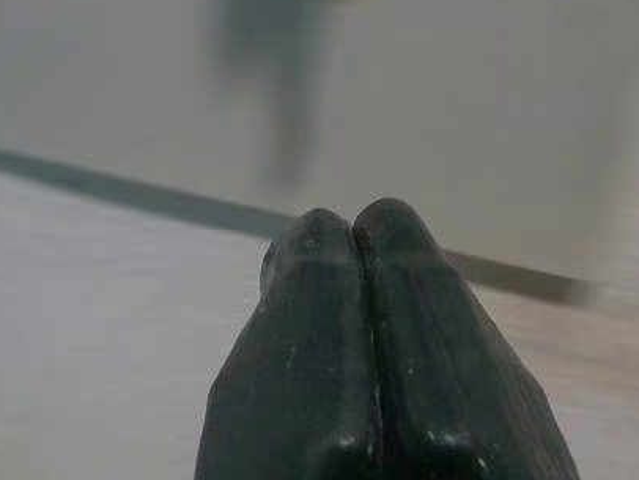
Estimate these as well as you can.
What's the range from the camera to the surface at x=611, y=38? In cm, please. The camera is 12.6 centimetres from the surface at x=611, y=38.
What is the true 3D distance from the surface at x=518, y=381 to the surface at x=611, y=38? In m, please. approx 0.088 metres
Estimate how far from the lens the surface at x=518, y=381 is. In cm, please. 6.6 centimetres from the camera.
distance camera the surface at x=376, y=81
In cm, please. Approximately 14.3 centimetres.
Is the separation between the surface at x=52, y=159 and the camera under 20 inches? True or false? true
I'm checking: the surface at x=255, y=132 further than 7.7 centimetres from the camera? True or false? true
